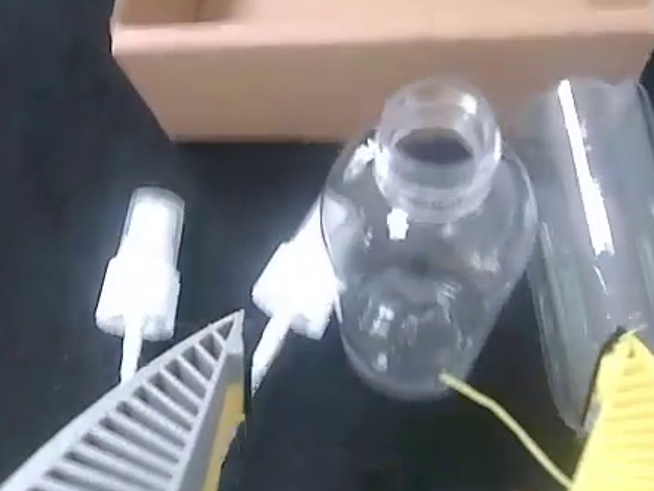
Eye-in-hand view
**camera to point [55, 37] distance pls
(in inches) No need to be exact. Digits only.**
11

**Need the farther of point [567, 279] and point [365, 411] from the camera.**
point [365, 411]

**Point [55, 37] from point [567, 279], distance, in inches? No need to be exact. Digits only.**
9

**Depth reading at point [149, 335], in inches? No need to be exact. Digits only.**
9

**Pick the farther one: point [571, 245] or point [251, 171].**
point [251, 171]

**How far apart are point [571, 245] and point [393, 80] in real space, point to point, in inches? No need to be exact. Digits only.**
3

